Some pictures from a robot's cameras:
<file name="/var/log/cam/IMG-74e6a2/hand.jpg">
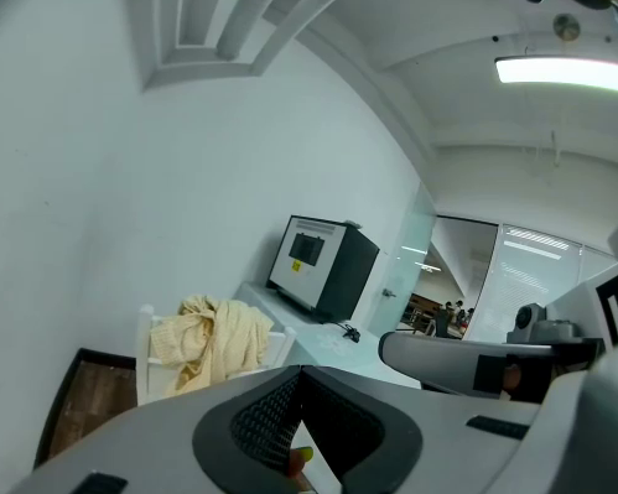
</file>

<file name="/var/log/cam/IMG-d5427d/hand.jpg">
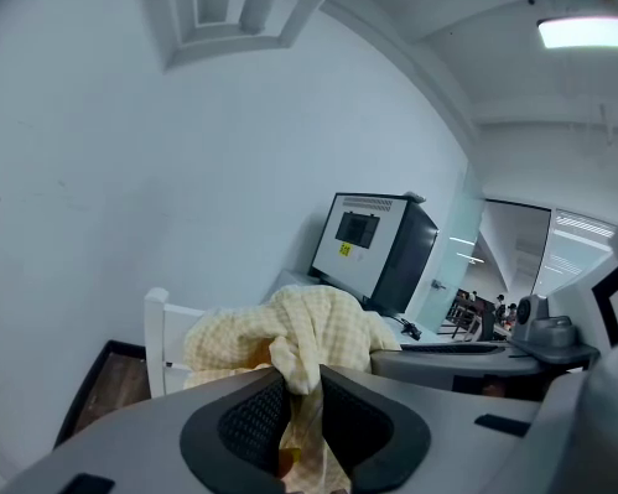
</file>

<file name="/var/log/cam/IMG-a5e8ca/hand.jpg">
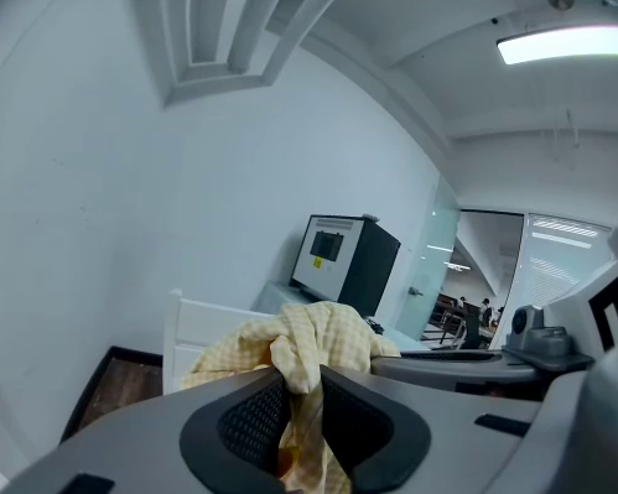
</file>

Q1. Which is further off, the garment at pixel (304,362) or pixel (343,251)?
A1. Pixel (343,251).

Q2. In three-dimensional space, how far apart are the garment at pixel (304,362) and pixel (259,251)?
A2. 1.09m.

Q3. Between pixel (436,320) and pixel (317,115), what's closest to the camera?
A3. Pixel (317,115).

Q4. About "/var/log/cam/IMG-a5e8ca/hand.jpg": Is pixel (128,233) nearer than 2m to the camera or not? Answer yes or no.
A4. Yes.

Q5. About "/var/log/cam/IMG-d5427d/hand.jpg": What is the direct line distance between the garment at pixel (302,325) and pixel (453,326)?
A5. 4.93m.

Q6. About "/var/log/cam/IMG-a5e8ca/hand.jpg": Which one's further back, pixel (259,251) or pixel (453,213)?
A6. Pixel (453,213).

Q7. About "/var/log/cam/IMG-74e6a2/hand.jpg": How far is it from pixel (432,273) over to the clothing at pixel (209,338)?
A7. 5.54m.

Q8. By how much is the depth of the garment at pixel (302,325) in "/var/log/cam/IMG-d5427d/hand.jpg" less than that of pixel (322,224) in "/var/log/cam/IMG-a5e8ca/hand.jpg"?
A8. 0.93m.

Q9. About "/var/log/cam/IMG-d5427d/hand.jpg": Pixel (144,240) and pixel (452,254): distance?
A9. 2.64m.

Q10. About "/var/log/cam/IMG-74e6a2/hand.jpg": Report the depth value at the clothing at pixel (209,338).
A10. 0.28m.

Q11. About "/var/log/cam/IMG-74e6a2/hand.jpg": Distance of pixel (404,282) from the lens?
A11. 2.27m.

